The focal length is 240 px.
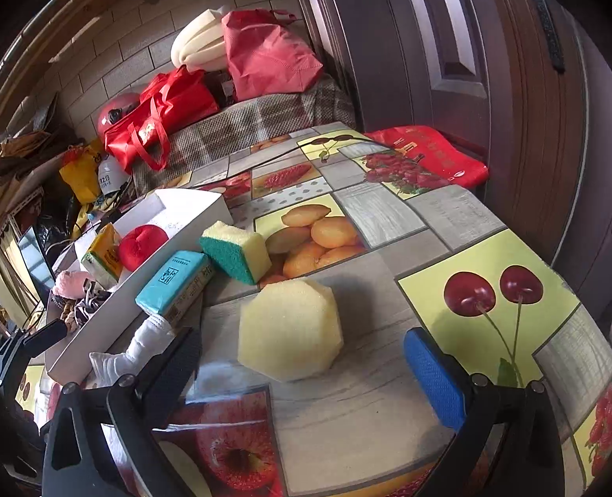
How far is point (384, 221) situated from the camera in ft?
0.72

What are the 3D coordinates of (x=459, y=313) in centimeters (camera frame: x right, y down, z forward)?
(10.0, 4.1, 13.1)

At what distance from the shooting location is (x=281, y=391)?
12.5 cm

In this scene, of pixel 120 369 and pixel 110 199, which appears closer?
pixel 120 369

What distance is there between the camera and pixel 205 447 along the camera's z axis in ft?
0.33

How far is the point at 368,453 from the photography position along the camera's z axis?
0.281ft

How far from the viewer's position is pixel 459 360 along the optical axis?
10.8cm

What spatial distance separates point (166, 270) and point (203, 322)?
0.07m

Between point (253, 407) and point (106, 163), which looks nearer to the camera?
point (253, 407)

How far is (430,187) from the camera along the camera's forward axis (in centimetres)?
23.8

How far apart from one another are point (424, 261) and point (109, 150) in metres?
0.94

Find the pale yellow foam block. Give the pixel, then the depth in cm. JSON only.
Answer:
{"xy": [291, 329], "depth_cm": 12.9}

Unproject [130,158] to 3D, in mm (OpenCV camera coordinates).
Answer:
(-558, -295, 584)

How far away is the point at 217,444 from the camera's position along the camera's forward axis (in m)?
0.10

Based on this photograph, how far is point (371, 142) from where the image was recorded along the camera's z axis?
39.7 centimetres

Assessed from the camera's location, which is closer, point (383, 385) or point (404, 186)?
point (383, 385)

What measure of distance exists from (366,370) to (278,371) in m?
0.05

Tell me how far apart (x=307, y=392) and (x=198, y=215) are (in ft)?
0.69
